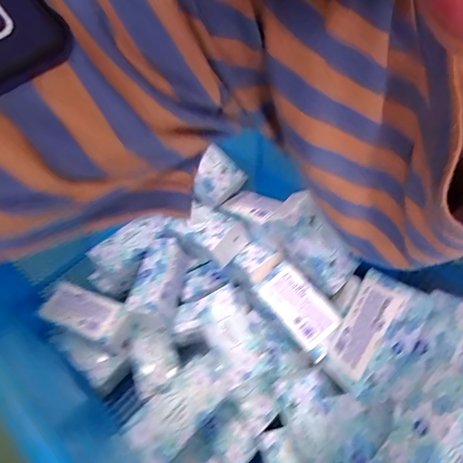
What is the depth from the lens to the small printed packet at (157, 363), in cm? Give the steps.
Opposite edges: (139, 326), (152, 396)
Actual span across the view ~ 15.0 cm
Span in pixels = sqrt((152 - 139)**2 + (396 - 326)**2) = 71 px
Focal length ~ 360 px
Depth = focal length * actual span / span in pixels = 360 * 15.0 / 71 = 76.1 cm
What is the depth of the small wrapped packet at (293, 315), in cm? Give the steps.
Opposite edges: (257, 284), (325, 355)
Actual span across the view ~ 18.1 cm
Span in pixels = sqrt((325 - 257)**2 + (355 - 284)**2) = 98 px
Depth = focal length * actual span / span in pixels = 360 * 18.1 / 98 = 66.5 cm
